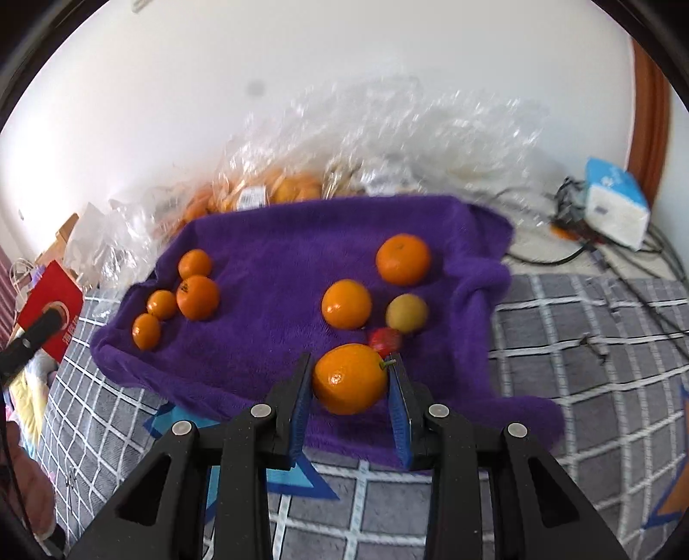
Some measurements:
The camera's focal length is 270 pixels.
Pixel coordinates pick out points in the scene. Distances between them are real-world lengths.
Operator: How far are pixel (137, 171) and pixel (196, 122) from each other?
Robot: Straight line: 23.3 cm.
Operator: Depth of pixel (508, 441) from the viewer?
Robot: Pixel (508, 441) sits about 6.0 cm away.
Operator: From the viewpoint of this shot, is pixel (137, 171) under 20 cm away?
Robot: nope
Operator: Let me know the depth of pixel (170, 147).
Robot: It's roughly 37.6 cm from the lens.
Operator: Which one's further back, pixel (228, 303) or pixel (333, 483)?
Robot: Pixel (228, 303) is further.
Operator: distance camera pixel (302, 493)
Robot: The depth is 12.1 cm.
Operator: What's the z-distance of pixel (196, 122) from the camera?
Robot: Its depth is about 34.0 cm.
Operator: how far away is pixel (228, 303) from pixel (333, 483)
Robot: Around 17.9 cm.
